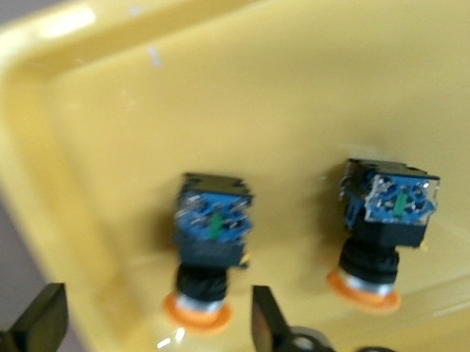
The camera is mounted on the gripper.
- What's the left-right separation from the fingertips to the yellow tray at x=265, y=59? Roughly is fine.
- 5 cm right
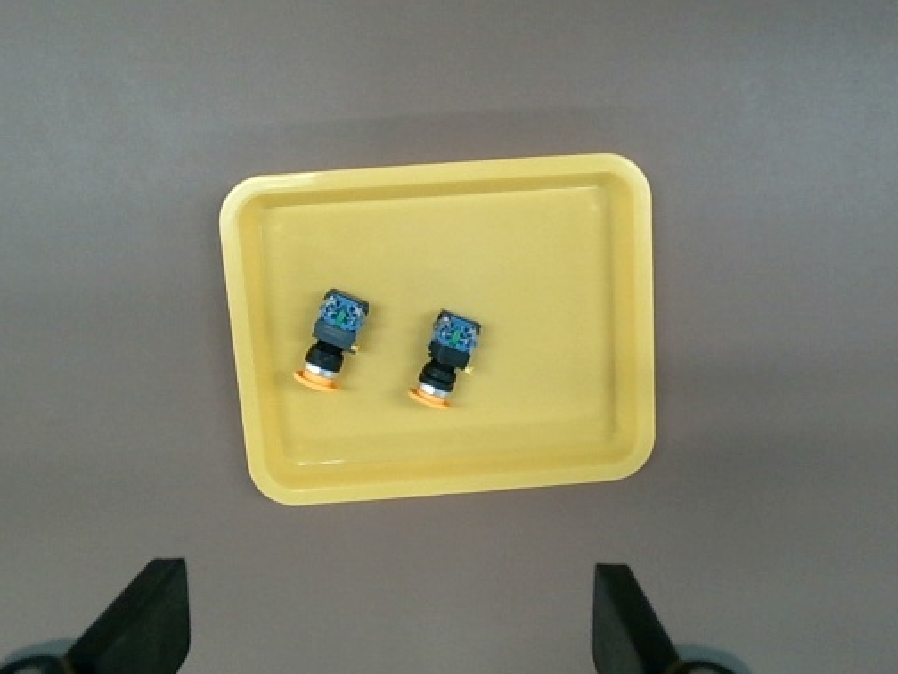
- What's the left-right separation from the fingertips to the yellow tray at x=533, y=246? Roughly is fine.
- 9 cm right
